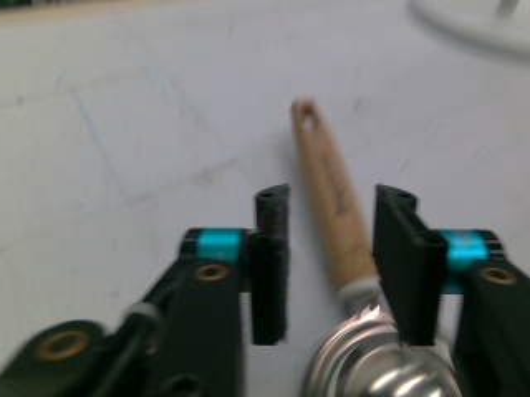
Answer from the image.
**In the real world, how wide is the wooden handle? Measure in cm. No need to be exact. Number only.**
2

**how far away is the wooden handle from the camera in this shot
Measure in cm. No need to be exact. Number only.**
17

